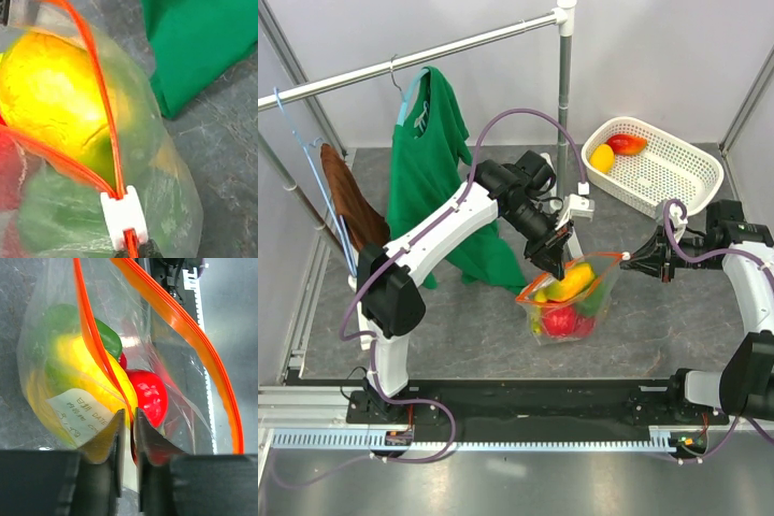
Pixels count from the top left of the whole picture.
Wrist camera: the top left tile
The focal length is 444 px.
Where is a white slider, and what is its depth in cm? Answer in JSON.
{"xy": [124, 219], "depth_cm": 15.0}
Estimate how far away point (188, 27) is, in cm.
41.2
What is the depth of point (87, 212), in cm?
17.6
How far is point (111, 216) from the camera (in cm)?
15.1
